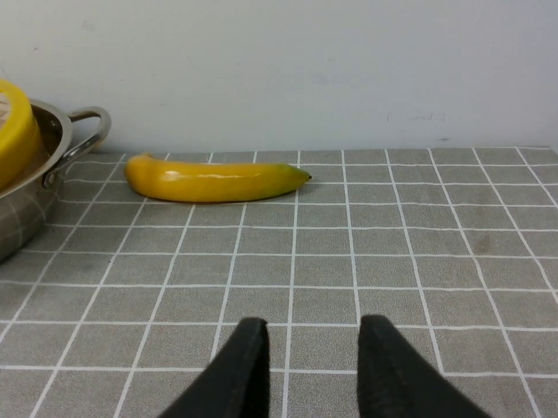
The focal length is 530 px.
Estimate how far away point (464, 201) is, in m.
0.49
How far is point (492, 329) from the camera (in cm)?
35.7
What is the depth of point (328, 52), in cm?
53.7
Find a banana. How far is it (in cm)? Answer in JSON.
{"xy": [215, 179], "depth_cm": 47.9}
